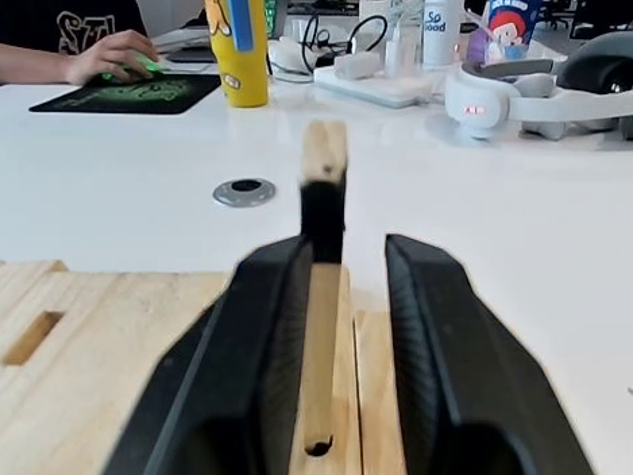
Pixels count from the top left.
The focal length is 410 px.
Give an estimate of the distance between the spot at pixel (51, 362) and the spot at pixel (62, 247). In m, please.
0.154 m
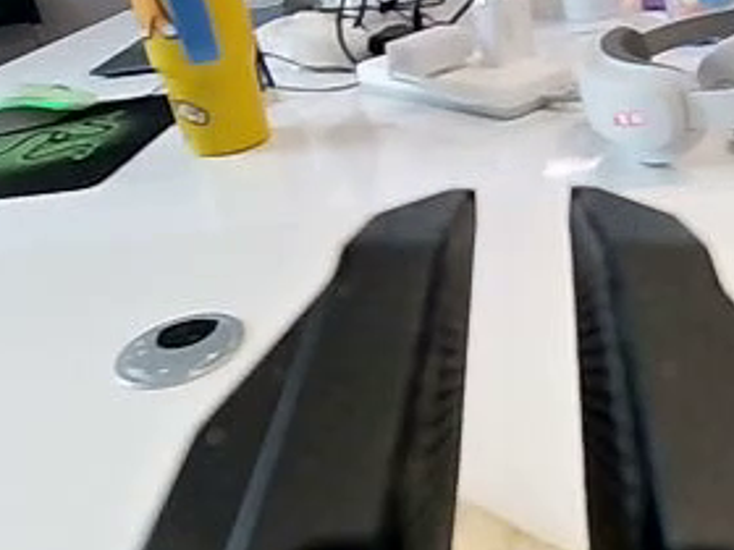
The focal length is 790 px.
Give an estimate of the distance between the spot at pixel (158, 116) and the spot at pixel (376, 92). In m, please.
0.225 m
